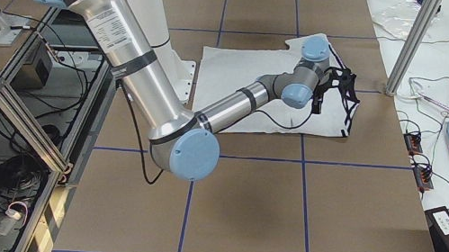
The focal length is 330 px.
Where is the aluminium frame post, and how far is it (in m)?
(423, 22), 1.158 m
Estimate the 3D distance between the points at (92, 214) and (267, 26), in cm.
126.7
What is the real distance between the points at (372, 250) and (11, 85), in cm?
175.9
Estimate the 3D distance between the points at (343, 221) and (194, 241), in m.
0.488
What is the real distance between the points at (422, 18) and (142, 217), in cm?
117.8
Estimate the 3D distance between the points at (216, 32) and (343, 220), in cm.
115.0
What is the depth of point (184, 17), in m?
1.778
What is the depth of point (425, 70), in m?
1.697
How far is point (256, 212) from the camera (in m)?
1.114
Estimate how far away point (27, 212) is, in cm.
184.8
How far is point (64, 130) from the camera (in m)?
2.266
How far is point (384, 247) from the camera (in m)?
1.046
